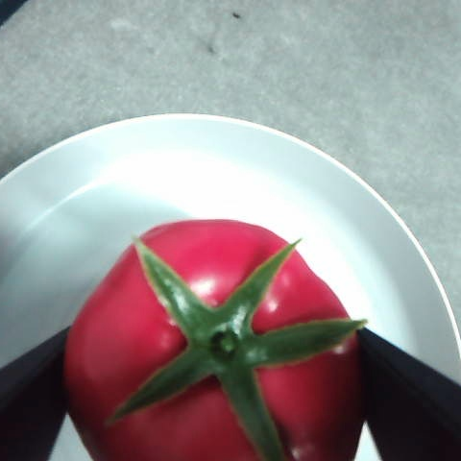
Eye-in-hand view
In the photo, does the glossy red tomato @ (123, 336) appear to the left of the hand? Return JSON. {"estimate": true}
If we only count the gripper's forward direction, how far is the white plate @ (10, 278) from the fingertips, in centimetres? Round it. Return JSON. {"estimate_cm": 3}
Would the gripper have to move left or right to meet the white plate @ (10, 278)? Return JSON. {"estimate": "left"}
